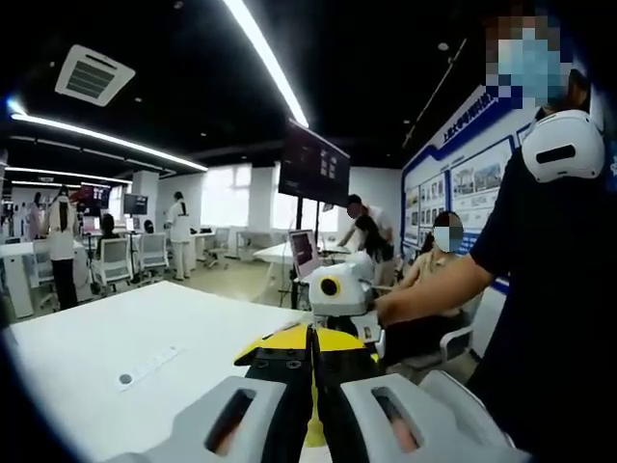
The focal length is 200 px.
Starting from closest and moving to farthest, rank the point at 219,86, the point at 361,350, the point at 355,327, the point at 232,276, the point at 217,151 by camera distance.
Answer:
the point at 361,350 → the point at 355,327 → the point at 219,86 → the point at 232,276 → the point at 217,151

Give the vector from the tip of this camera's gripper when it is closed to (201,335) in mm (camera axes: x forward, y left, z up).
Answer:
(429, 371, -299)

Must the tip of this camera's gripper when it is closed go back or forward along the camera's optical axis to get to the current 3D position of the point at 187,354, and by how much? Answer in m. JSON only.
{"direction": "forward", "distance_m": 0.309}

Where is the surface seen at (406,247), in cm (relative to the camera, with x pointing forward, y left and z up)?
(389.6, -193.8, -31.9)

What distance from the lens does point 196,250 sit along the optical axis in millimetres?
4197

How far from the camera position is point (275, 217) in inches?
197.36

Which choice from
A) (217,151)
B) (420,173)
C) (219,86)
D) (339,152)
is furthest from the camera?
(217,151)

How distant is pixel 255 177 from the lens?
5.124 m

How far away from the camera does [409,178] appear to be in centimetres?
379.0

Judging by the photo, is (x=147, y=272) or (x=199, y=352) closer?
(x=199, y=352)

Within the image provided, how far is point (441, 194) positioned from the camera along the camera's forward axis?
7.571 feet

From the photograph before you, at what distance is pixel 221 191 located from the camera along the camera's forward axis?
5217 mm

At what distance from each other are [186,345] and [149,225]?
296.2 cm

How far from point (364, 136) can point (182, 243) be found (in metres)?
3.879

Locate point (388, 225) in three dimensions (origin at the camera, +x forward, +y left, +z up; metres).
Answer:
(2.189, -0.862, 0.075)

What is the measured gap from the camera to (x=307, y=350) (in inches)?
3.01

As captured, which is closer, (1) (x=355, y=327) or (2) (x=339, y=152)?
(1) (x=355, y=327)

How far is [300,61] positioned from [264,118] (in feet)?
5.005

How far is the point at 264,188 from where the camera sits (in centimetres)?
507.8

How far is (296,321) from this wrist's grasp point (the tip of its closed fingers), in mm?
697

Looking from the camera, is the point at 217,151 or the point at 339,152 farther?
the point at 217,151

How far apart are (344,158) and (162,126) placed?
381.3 centimetres

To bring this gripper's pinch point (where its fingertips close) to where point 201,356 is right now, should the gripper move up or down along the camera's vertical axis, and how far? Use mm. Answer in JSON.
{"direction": "down", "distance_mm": 308}

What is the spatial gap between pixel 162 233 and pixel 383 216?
3065 millimetres

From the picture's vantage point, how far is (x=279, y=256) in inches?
87.14

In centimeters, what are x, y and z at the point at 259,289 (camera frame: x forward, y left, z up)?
(310.0, 84.0, -92.4)

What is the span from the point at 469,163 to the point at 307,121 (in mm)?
2164
